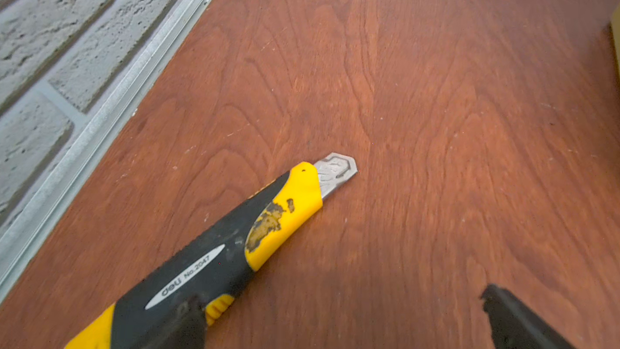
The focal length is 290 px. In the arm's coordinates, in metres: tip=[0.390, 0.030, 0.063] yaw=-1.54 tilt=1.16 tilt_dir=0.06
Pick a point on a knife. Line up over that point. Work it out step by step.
Knife: pixel (228, 258)
Where the gripper would land: (358, 328)
Error right in the image ≈ -0.060 m
Error up in the image ≈ 0.025 m
Image right, in the arm's axes = (cos(yaw), sin(yaw)) = (cos(-1.54), sin(-1.54)) = (0.031, -1.000)
Image up, in the arm's axes = (-sin(yaw), cos(yaw)) = (1.000, 0.031)
Move = error right × image right + error up × image up = -0.060 × (0.031, -1.000) + 0.025 × (1.000, 0.031) = (0.023, 0.061) m
Target = tip + move = (0.390, 0.030) + (0.023, 0.061) = (0.413, 0.091) m
Distance to move = √(0.023² + 0.061²) = 0.065 m
Lined up to begin with (within 0.02 m)? 0.065 ≥ 0.02, so no
